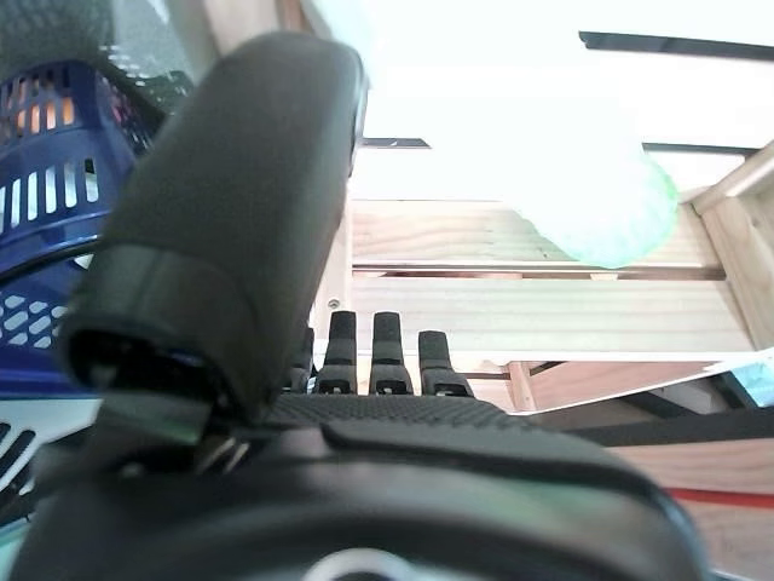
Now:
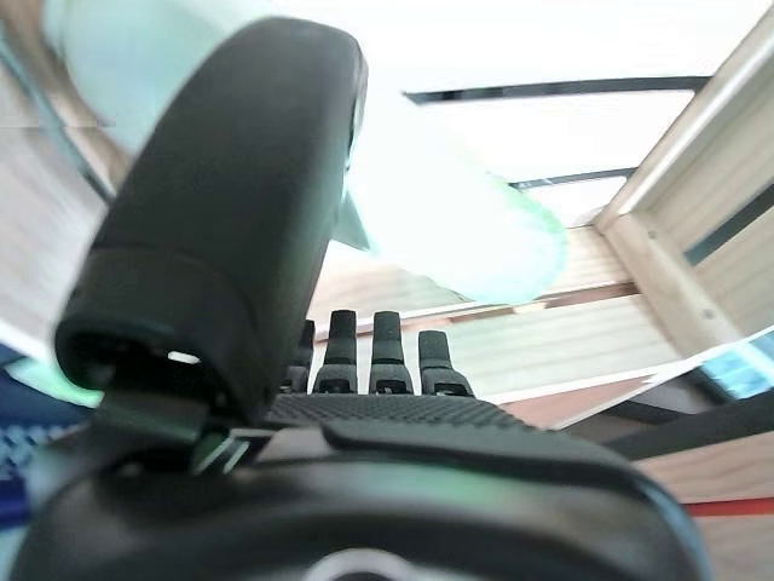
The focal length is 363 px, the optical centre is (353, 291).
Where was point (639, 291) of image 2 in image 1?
[724, 277]
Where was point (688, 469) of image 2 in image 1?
[721, 458]
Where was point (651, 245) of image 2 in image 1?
[752, 232]
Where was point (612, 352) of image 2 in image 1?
[688, 332]
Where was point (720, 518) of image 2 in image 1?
[741, 508]
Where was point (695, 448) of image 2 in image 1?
[734, 440]
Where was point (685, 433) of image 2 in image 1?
[726, 426]
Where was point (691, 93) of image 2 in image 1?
out of view
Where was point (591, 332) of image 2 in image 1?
[671, 309]
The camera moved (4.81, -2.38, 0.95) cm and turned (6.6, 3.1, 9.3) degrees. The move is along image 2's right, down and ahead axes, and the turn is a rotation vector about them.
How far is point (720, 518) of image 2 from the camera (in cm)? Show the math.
Match in image 1: (741, 508)
Lens distortion: too large to triangulate
Depth ≈ 32.2 cm
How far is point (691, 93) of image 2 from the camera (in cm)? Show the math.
Match in image 1: out of view, so can't triangulate
Depth ≈ 23.2 cm
